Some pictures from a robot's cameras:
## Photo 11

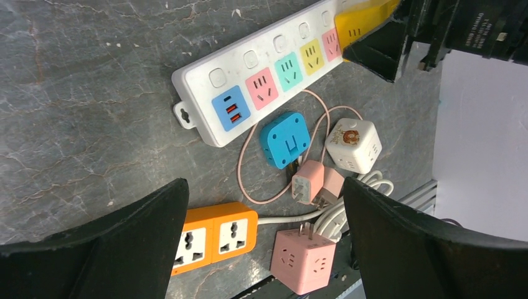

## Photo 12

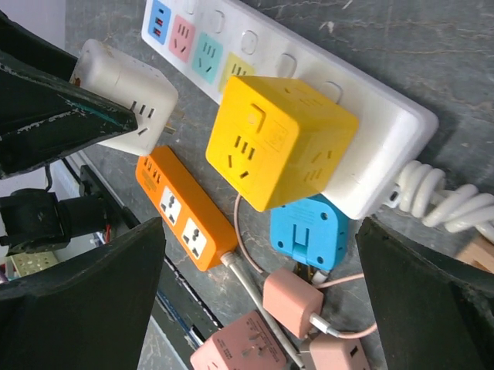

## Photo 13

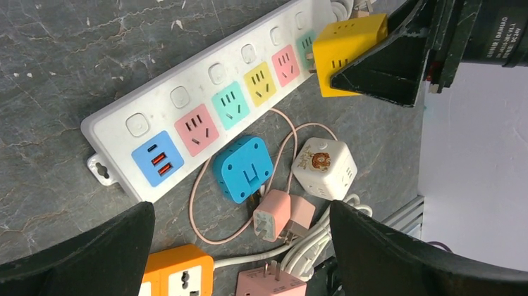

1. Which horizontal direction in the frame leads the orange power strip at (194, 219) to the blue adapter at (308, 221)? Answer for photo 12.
Right.
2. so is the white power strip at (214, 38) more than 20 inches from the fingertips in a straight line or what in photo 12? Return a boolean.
False
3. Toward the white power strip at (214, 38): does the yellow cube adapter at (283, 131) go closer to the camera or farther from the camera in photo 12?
Farther.
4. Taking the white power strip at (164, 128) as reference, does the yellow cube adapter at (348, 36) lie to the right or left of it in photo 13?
Right.
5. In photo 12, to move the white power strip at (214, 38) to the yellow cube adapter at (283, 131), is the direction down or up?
Down.
